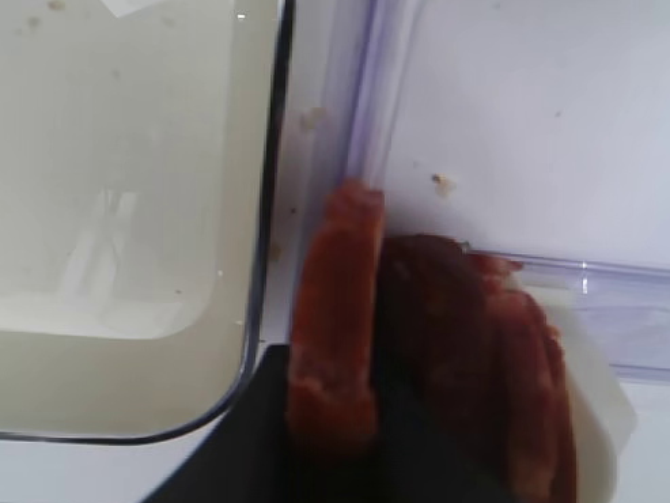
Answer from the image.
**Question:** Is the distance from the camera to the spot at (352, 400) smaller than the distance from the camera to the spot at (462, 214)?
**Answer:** Yes.

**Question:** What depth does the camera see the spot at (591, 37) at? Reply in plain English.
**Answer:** 134 mm from the camera.

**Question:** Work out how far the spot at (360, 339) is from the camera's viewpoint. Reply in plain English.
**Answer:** Looks like 91 mm.

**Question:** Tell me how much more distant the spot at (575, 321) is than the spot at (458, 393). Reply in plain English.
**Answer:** That's about 50 mm.

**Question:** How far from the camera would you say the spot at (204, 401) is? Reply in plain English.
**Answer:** I'd say 154 mm.

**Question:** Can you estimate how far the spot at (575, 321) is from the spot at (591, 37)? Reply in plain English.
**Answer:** Around 65 mm.

